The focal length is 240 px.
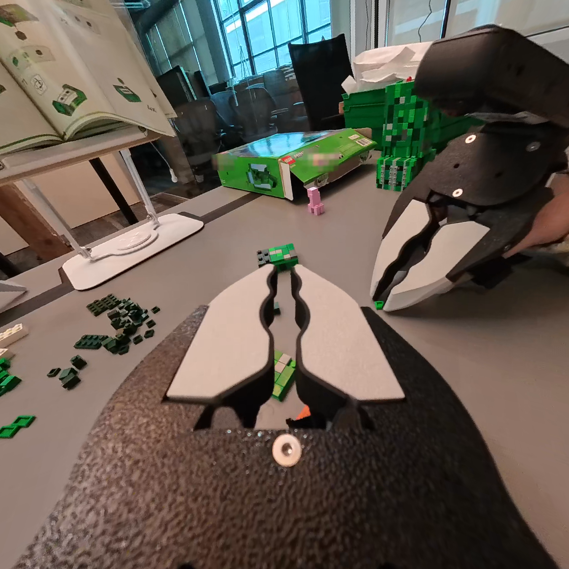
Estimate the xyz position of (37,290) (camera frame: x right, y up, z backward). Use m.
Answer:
(-0.391, -0.010, -0.378)

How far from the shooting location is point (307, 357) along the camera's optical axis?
0.074m

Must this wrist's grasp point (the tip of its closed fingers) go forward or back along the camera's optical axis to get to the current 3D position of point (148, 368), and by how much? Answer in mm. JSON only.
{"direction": "back", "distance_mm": 73}

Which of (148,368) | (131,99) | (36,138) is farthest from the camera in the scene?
(131,99)

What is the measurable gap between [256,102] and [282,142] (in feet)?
11.402

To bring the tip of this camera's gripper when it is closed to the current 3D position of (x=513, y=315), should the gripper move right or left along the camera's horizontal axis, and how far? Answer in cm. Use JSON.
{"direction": "right", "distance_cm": 18.1}

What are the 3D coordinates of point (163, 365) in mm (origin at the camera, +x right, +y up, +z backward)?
(-36, -24, -71)

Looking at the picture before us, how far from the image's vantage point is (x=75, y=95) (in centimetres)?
29.1

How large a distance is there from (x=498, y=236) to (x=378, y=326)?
5.23 inches

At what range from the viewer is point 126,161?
416mm

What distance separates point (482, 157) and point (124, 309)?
0.378 m

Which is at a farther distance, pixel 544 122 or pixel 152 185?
pixel 152 185

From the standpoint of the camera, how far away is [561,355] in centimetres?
15.9

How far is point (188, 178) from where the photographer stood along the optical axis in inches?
138.65

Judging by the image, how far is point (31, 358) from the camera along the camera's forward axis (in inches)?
10.16

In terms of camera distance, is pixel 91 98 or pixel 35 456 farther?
pixel 91 98

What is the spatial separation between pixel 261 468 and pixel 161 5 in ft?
25.164

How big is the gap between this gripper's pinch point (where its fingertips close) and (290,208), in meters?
0.326

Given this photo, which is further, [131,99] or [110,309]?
[131,99]

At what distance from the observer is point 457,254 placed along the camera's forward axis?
0.170 meters

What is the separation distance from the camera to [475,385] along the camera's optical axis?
6.11 inches

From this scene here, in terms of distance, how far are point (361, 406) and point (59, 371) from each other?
0.302m

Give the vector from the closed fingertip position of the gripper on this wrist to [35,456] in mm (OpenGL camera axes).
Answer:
(-182, -135, -30)

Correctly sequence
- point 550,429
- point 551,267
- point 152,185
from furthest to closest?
point 152,185 → point 551,267 → point 550,429

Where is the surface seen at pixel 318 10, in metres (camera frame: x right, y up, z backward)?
(0.520, 4.192, -3.657)

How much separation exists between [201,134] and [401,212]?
3475 millimetres

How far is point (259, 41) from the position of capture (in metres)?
4.621
